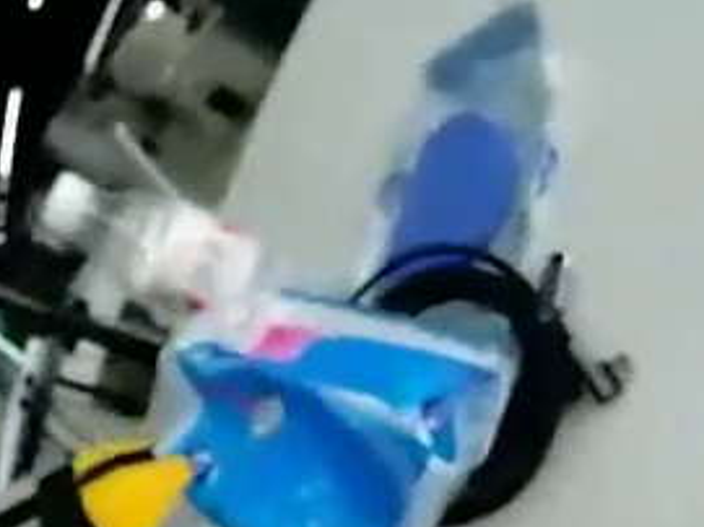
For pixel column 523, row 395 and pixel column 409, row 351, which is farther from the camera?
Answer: pixel column 409, row 351
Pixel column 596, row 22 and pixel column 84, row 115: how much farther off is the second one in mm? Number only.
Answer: 3838
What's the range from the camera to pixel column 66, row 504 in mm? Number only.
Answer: 177
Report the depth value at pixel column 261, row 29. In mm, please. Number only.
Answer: 3481
